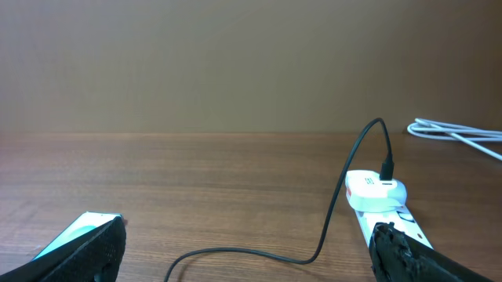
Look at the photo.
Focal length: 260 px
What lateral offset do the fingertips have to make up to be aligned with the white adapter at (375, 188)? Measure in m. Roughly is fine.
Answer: About 0.16 metres to the right, I think.
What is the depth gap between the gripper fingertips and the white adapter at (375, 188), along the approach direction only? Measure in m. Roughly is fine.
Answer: Close to 0.20 metres.
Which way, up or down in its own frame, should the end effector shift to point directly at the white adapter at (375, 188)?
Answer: Move the gripper down.
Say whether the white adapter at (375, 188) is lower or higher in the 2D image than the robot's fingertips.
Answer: The white adapter at (375, 188) is higher in the 2D image.
